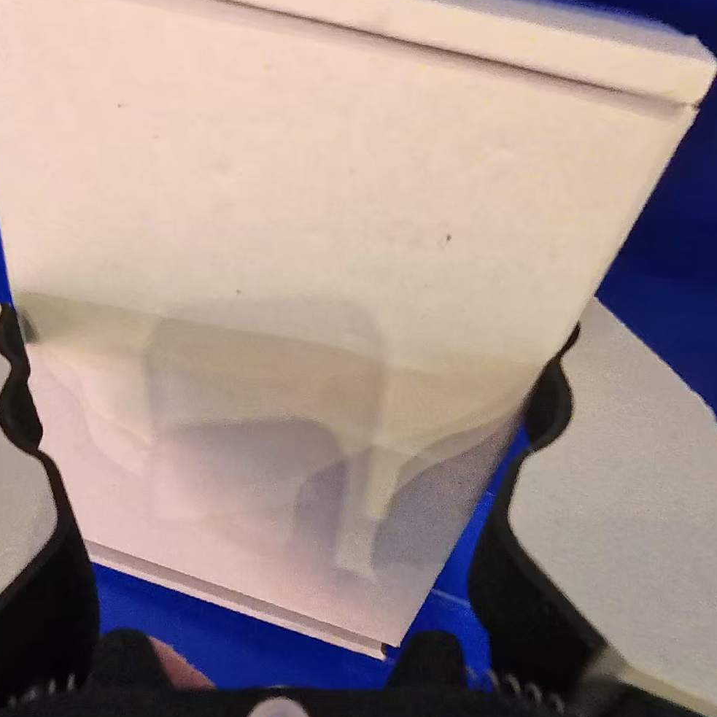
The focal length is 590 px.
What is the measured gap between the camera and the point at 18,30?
8.0 centimetres

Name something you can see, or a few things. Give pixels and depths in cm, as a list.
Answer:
- closed white mailer box (310,206): 9.3 cm

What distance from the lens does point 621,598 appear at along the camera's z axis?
6.9 centimetres

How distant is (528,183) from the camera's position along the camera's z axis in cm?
8.8

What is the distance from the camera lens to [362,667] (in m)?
0.210

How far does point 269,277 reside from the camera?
10.3 centimetres

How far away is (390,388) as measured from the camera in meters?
0.114

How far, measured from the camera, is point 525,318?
10.2cm
